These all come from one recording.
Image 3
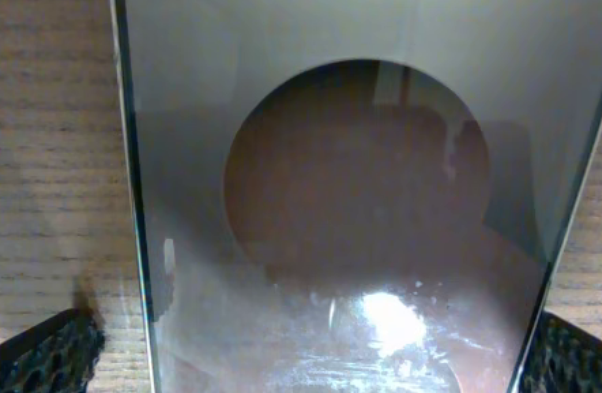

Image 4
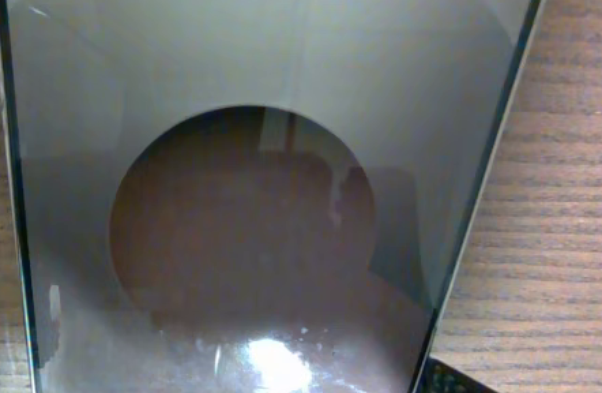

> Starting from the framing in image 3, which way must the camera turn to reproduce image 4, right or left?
right
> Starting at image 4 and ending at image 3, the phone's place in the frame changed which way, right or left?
right
